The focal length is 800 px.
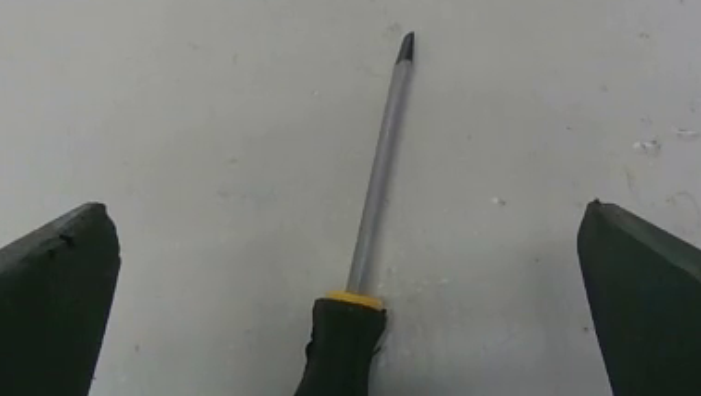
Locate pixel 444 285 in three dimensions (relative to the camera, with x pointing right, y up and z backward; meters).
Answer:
(0.024, -0.022, -0.202)

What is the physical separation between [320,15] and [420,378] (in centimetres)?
10.3

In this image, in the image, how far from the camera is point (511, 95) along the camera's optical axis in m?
0.210

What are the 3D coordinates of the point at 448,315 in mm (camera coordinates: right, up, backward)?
(24, -29, -200)

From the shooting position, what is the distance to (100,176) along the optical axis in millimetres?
228

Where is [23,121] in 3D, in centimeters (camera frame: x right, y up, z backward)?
(-9.8, 2.3, -23.8)

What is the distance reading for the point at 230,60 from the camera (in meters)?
0.228

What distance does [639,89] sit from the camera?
0.668 ft

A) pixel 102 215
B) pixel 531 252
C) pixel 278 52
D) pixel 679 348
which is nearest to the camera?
pixel 679 348

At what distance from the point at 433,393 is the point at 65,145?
4.95 inches

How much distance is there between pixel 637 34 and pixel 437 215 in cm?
7.2

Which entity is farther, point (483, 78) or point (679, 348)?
point (483, 78)

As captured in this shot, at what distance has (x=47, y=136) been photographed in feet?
0.770

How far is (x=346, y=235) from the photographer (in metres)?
0.210

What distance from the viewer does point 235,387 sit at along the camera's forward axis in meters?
0.207

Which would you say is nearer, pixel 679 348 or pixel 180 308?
pixel 679 348

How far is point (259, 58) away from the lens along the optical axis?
8.93 inches

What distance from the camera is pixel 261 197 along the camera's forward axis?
21.7 cm

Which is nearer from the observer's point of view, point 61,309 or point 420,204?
point 61,309

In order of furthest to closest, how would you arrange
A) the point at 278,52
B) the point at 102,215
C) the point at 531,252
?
the point at 278,52 > the point at 531,252 > the point at 102,215

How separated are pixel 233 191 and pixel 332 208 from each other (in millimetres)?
28

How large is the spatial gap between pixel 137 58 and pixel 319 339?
102 millimetres

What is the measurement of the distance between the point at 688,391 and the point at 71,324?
0.091 m
